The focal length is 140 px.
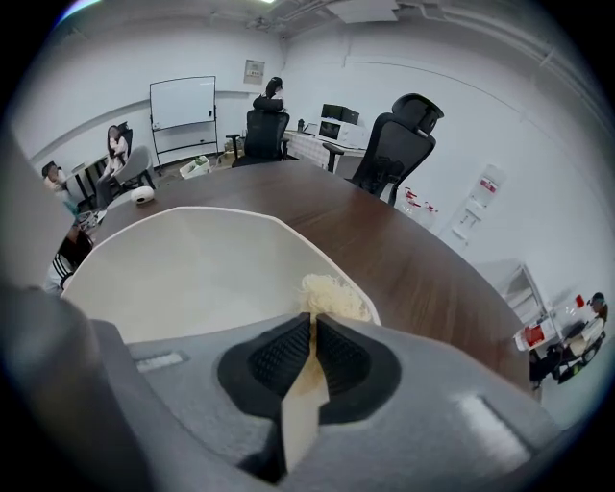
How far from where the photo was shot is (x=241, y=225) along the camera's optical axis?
154mm

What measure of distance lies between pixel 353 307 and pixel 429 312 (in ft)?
0.674

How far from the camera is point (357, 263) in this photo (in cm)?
25.1

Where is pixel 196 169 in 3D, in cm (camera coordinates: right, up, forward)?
(-132.1, 85.0, 135.5)

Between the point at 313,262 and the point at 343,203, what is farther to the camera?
the point at 343,203

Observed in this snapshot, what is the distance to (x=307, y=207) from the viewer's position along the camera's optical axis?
0.355 m

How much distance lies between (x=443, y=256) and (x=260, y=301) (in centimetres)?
46.3

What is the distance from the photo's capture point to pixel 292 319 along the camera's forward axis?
0.093 m

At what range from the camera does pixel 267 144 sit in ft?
5.287

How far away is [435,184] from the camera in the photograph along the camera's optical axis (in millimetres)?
1518

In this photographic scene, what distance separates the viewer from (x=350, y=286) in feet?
0.395

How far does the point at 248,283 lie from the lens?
6.50 inches

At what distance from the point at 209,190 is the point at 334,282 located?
1.342 feet

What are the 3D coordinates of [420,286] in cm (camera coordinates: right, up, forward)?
(21.4, -8.7, 23.6)

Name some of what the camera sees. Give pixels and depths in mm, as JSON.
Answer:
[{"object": "pan", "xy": [184, 270], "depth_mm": 151}]

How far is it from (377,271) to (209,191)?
448 mm

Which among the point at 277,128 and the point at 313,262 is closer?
the point at 313,262

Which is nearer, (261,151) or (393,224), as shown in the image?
(393,224)
